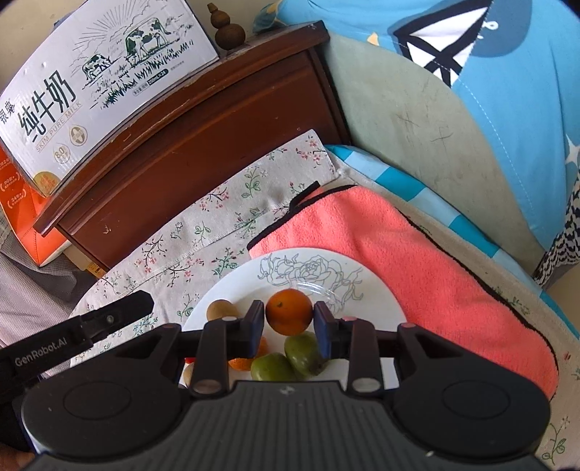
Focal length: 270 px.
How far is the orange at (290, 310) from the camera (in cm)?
13.8
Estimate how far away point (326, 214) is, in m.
0.238
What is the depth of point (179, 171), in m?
0.330
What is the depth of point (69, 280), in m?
0.477
